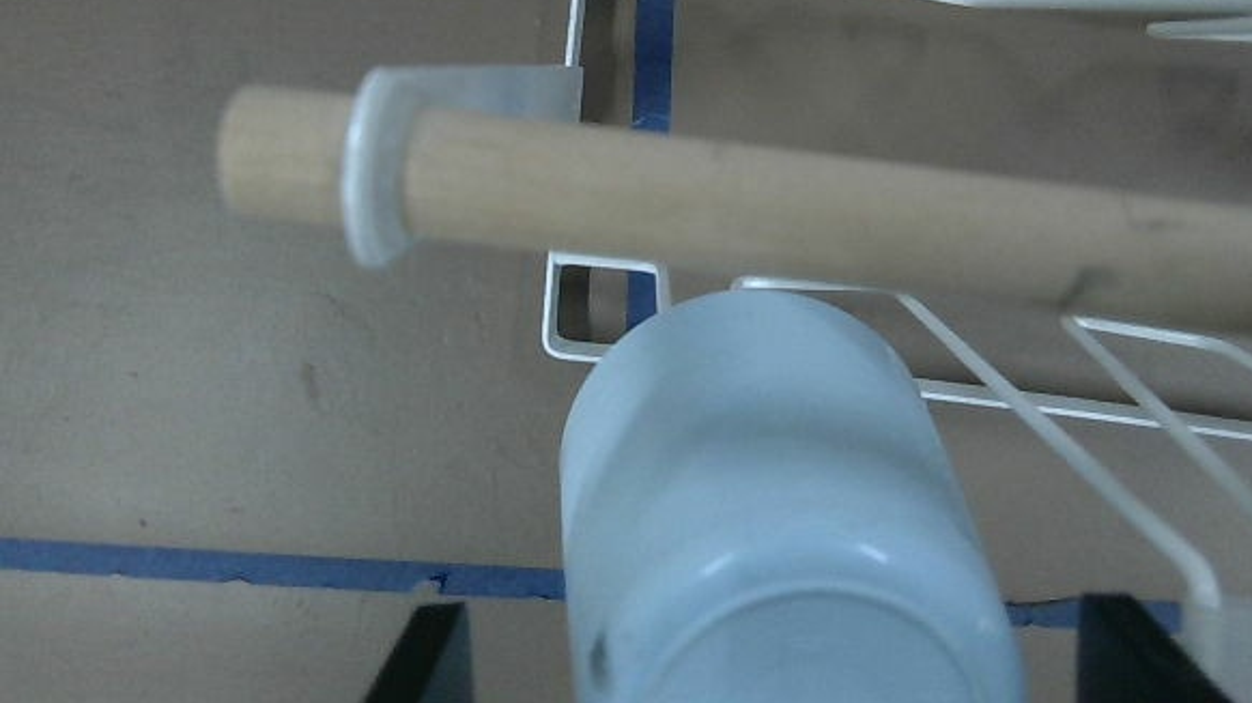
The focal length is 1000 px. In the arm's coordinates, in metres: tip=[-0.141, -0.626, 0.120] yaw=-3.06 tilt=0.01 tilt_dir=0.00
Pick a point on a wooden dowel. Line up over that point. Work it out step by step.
Wooden dowel: at (859, 207)
Where the gripper would land: (766, 620)
Offset right in the picture ≈ 0.007 m
Offset up in the picture ≈ 0.070 m
Picture right, in the arm's axes = (cos(yaw), sin(yaw)) = (cos(-3.06), sin(-3.06)) = (-0.997, -0.082)
Picture up, in the arm's axes = (-sin(yaw), cos(yaw)) = (0.082, -0.997)
Move = offset right * picture right + offset up * picture up = 0.007 * (-0.997, -0.082) + 0.070 * (0.082, -0.997) = (-0.001, -0.070) m
Target = tip + move = (-0.141, -0.626) + (-0.001, -0.070) = (-0.142, -0.696) m
Length of the move = sqrt((-0.001)^2 + (-0.070)^2) = 0.070 m
Lined up to begin with (within 0.02 m)? 0.070 >= 0.02, so no
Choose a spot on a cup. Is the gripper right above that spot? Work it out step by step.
Cup: at (786, 581)
Where the gripper would land: (766, 620)
Offset right in the picture ≈ 0.000 m
Offset up in the picture ≈ 0.024 m
Picture right, in the arm's axes = (cos(yaw), sin(yaw)) = (cos(-3.06), sin(-3.06)) = (-0.997, -0.082)
Picture up, in the arm's axes = (-sin(yaw), cos(yaw)) = (0.082, -0.997)
Move = offset right * picture right + offset up * picture up = 0.000 * (-0.997, -0.082) + 0.024 * (0.082, -0.997) = (0.002, -0.024) m
Target = tip + move = (-0.141, -0.626) + (0.002, -0.024) = (-0.139, -0.650) m
Length of the move = sqrt(0.002^2 + (-0.024)^2) = 0.024 m
Lined up (within 0.02 m)? 0.024 >= 0.02, so no
